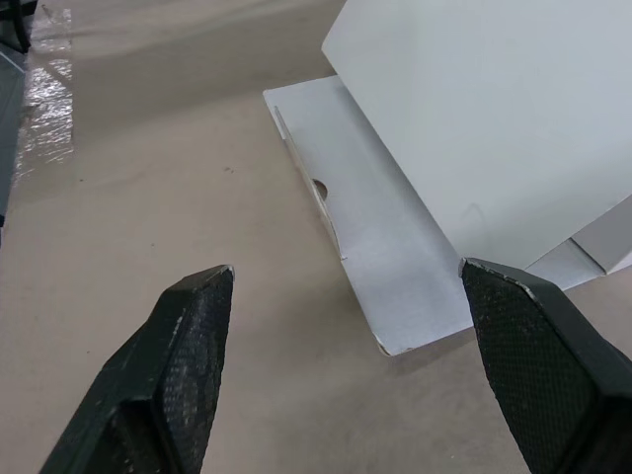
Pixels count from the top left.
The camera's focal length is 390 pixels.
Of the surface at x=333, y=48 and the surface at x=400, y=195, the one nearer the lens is the surface at x=400, y=195.
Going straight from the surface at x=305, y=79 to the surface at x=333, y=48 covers 2.3 cm.
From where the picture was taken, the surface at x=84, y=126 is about 20.6 cm away.
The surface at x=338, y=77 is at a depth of 21.0 cm.
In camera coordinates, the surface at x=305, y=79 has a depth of 21.1 cm.
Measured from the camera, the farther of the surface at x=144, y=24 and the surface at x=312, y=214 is the surface at x=144, y=24.
